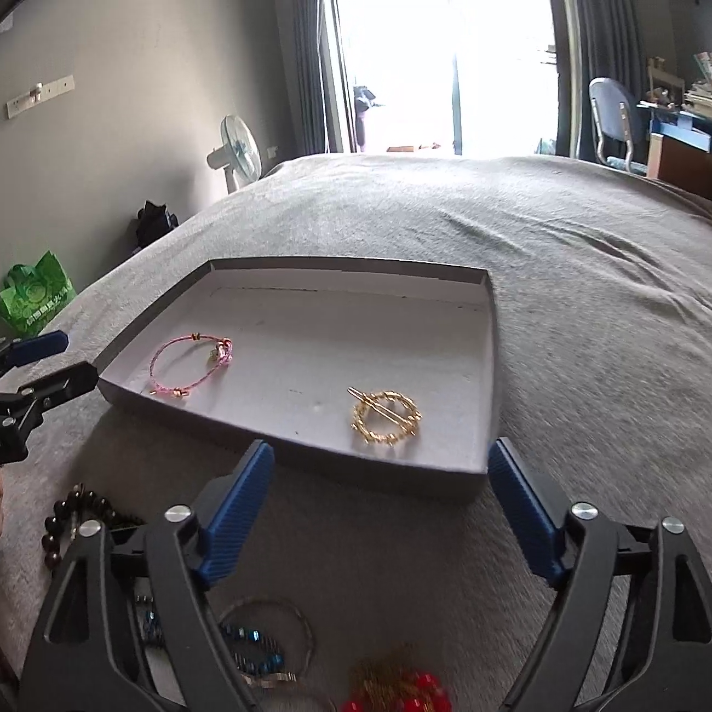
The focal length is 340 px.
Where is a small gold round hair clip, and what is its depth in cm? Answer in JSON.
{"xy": [383, 401], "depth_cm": 21.1}
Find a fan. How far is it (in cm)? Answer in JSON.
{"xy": [237, 156], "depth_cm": 142.7}
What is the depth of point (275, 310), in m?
0.30
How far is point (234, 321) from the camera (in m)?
0.30
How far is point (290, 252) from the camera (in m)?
0.40
